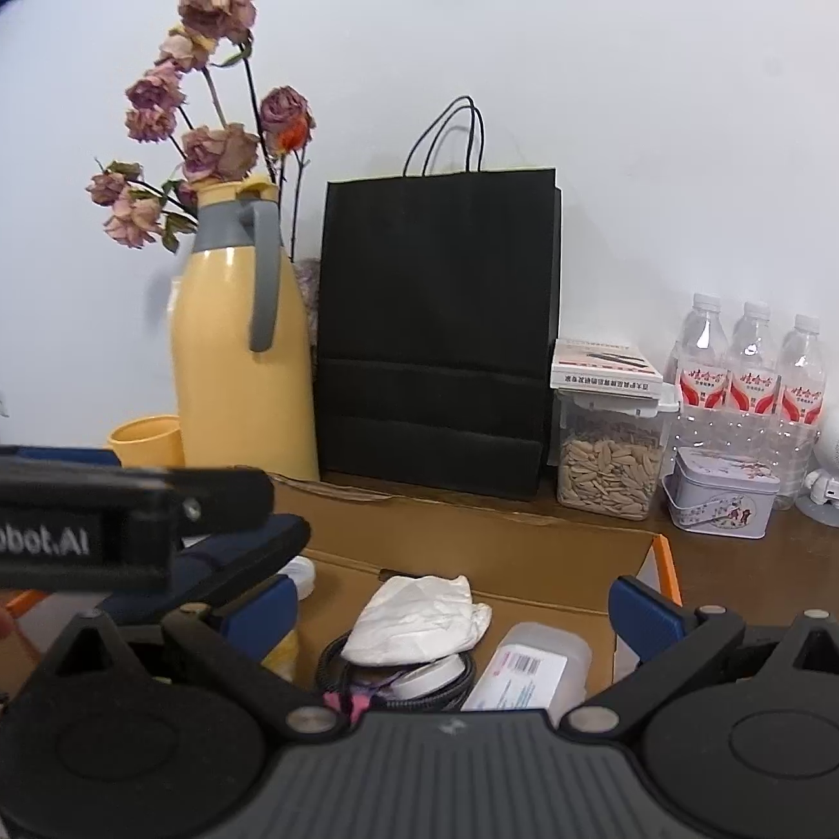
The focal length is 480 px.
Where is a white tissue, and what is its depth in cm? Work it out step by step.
Location: (415, 619)
Edges: (356, 621), (490, 620)
Span in the image = √((490 - 356)² + (621 - 620)²) = 134 px
Physical span ≈ 8.0 cm
Depth = focal length · physical span / span in the image = 480 · 8.0 / 134 = 28.7 cm
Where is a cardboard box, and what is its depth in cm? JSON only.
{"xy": [545, 569], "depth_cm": 31.6}
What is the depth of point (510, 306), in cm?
43.0
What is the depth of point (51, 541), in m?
0.069
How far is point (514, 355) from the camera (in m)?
0.445
